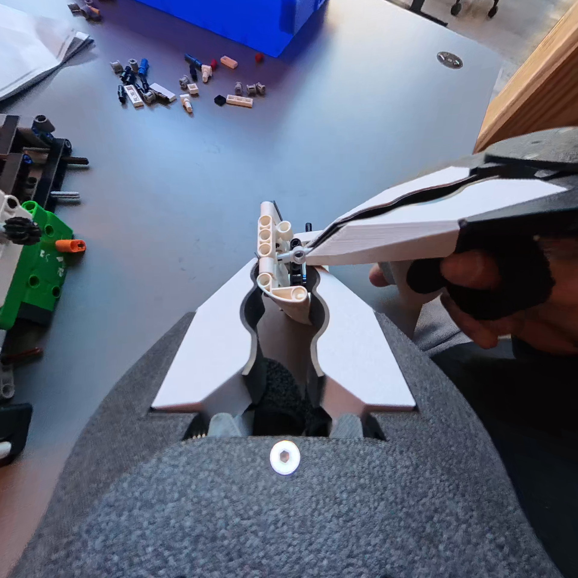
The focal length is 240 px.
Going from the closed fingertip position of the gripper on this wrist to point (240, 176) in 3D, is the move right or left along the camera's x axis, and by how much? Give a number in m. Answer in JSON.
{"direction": "left", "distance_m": 0.040}

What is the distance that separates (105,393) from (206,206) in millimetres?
137

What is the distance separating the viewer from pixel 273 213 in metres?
0.127

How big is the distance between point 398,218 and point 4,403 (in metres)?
0.216

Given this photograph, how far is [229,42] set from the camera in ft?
0.866

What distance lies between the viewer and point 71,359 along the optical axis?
0.451 feet

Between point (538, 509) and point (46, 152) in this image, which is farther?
point (46, 152)

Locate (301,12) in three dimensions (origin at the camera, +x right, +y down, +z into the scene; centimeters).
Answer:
(1.2, -26.7, 23.4)

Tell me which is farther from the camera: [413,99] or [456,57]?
[456,57]

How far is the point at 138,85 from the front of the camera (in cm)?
22.1

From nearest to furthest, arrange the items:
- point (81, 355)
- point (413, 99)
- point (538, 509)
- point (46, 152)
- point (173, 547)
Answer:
point (173, 547) → point (538, 509) → point (81, 355) → point (46, 152) → point (413, 99)

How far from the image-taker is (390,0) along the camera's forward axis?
1.918 m

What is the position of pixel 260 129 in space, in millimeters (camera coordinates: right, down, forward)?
(-26, -147, 223)

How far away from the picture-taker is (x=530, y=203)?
0.293ft

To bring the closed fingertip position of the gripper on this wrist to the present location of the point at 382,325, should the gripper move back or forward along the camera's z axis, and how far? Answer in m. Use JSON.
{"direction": "back", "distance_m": 0.063}

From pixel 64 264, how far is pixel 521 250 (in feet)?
0.797

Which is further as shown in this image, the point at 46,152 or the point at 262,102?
the point at 262,102

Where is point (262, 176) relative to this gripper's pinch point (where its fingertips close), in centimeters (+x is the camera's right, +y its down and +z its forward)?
(-2.3, -8.0, 5.1)

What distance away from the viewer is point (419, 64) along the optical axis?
0.976ft

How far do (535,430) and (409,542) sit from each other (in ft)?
0.440

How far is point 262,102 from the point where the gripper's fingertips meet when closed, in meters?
0.189

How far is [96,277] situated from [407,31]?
46.8 centimetres

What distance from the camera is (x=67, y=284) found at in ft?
0.499

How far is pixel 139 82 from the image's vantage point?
224 mm

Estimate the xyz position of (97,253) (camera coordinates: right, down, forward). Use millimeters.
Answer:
(-127, -24, 162)

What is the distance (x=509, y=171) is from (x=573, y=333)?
89mm

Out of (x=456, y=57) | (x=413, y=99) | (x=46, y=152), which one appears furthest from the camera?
(x=456, y=57)
